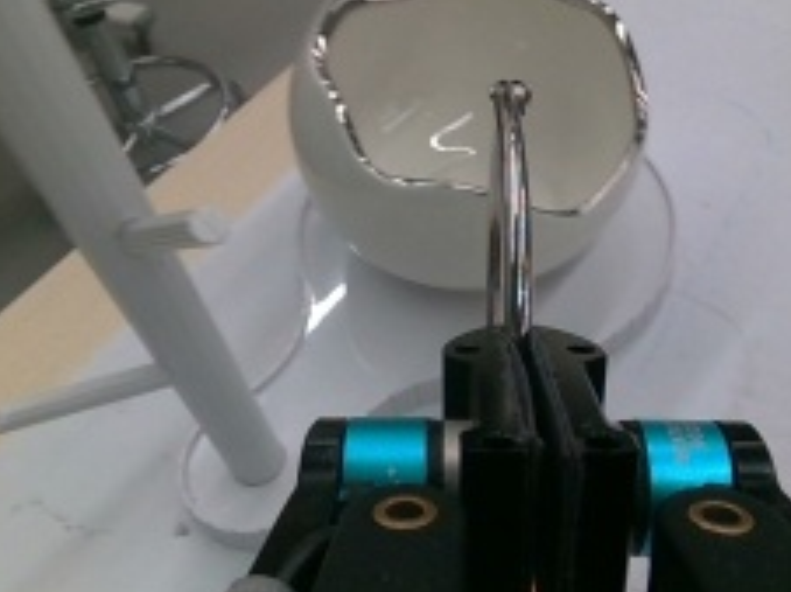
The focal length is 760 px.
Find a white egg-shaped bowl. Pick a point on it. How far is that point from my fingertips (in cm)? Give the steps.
Where the fingertips would meet: at (509, 407), depth ≈ 11.4 cm
White egg-shaped bowl: at (453, 22), depth ≈ 30.3 cm
Ahead = object depth - fingertip depth = 30.3 - 11.4 = 18.9 cm
Right of the fingertips ≈ -0.6 cm
Down from the fingertips ≈ -14.1 cm
Total distance = √(ahead² + right² + down²) = √(18.9² + (-0.6)² + (-14.1)²) = 23.6 cm
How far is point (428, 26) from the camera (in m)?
0.30
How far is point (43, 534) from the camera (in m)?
0.28
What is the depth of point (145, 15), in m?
1.60
